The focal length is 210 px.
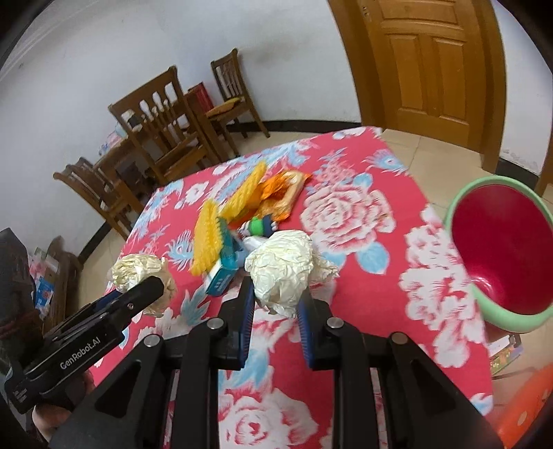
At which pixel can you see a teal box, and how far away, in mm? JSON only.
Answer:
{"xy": [225, 273], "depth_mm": 208}

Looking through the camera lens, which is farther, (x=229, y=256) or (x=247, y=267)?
(x=229, y=256)

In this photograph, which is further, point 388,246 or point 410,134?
point 410,134

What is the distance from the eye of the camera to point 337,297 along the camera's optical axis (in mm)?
185

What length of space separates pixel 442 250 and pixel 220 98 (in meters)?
2.361

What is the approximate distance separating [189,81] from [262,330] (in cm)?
275.4

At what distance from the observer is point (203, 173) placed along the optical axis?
1.559 feet

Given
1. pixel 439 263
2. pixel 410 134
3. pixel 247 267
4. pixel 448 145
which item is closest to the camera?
pixel 247 267

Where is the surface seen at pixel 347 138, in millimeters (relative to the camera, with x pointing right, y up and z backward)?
(140, 175, -368)

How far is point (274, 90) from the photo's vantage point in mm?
1515

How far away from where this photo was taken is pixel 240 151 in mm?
1883

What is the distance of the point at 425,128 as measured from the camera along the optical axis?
3.559ft

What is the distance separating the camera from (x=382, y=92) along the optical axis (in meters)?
1.130

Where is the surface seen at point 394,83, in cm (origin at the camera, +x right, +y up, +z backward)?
(80.9, 98.6, -100.7)

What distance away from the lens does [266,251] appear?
0.125 m

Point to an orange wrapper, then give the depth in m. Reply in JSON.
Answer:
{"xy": [280, 197], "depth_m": 0.279}

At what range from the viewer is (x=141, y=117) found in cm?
81.6

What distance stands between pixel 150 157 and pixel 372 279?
1.202m

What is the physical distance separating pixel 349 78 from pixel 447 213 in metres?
1.284
